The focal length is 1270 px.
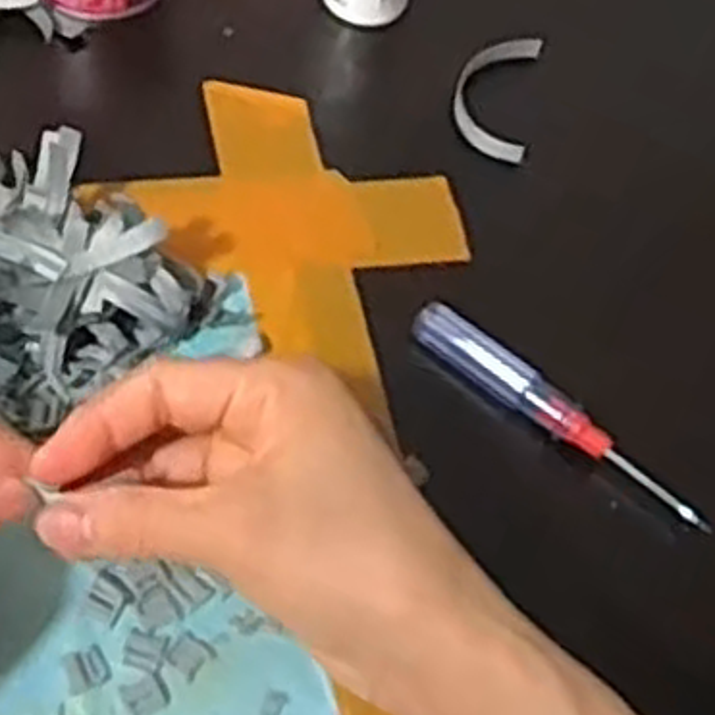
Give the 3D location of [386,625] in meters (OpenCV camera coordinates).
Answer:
(0.007, 0.070, 0.344)

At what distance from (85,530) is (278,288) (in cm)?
15.6

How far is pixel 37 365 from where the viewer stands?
0.44 metres

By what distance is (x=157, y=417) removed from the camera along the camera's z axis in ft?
1.21

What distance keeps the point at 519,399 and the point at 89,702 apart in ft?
0.61

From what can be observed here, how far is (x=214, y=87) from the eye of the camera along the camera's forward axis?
1.744 ft

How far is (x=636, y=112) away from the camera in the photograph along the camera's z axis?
68.4cm

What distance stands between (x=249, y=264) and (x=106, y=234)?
0.206ft

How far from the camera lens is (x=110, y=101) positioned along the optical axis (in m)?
0.58

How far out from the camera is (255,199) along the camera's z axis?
504 mm

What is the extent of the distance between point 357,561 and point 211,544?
0.131ft

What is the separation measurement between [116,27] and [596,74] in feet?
0.86

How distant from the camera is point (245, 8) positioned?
0.59 m

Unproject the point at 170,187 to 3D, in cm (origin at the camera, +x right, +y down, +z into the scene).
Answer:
(-7.5, -6.8, 50.2)

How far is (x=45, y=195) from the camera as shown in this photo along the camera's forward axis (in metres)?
0.46

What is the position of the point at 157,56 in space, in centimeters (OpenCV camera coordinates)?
(-9.3, -14.0, 57.8)

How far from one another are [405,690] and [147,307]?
17.1 cm

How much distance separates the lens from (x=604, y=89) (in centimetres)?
68.8
